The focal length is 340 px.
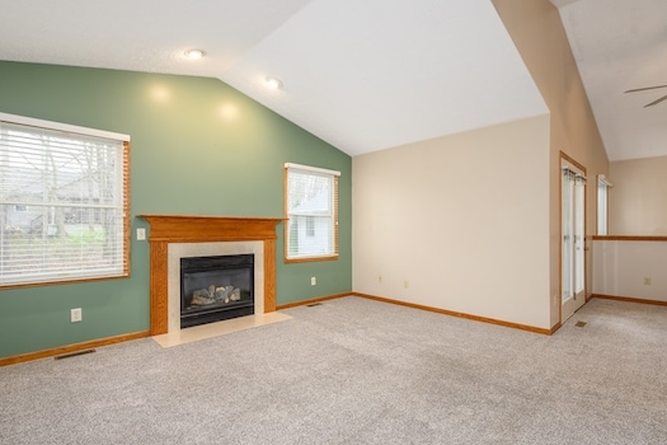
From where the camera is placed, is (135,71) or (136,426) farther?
(135,71)

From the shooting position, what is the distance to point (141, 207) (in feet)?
12.4

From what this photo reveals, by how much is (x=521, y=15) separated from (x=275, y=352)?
3836mm

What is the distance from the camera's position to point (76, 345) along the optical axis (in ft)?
10.9

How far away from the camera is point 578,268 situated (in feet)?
15.9

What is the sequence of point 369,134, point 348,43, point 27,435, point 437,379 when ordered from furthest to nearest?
point 369,134
point 348,43
point 437,379
point 27,435

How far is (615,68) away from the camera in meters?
4.48

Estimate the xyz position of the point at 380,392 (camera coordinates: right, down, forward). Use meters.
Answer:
(0.34, 1.22, 2.35)

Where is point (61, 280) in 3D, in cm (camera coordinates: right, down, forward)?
(-252, 55, 327)

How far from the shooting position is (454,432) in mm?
1845

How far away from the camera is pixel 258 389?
245 centimetres

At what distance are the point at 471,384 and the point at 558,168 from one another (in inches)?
111

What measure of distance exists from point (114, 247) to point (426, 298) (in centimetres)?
383

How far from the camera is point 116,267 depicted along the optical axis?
3.60m

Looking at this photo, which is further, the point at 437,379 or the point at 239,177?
the point at 239,177

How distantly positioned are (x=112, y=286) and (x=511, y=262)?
4351 mm

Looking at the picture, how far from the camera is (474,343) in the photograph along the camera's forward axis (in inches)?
130

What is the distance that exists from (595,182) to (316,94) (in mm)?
4943

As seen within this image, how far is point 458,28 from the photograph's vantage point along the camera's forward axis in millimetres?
2870

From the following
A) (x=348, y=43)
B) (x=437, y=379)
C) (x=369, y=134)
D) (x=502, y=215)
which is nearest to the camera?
(x=437, y=379)

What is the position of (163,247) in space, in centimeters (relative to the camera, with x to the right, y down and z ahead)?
(-188, 29, 386)

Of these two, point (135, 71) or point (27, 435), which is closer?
point (27, 435)

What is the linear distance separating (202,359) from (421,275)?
3.04 m
